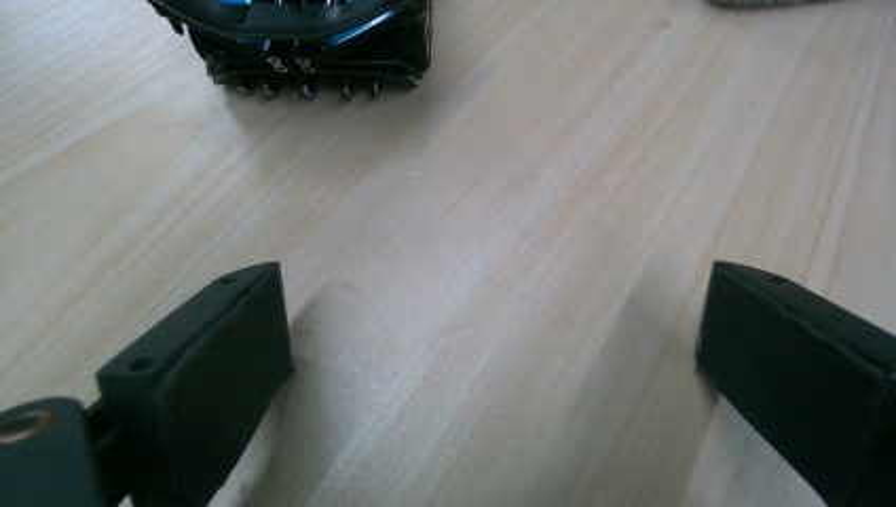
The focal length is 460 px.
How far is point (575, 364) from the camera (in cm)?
10.1
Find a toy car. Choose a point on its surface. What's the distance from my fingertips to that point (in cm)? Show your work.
Where the fingertips would meet: at (487, 284), depth ≈ 11.4 cm
Toy car: at (269, 43), depth ≈ 11.6 cm
Forward = object depth - fingertip depth = 11.6 - 11.4 = 0.2 cm
Right of the fingertips ≈ -5.5 cm
Down from the fingertips ≈ -6.1 cm
Straight-line distance = √(forward² + right² + down²) = √(0.2² + (-5.5)² + (-6.1)²) = 8.2 cm
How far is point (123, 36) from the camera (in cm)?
14.8
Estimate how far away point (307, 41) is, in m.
0.115
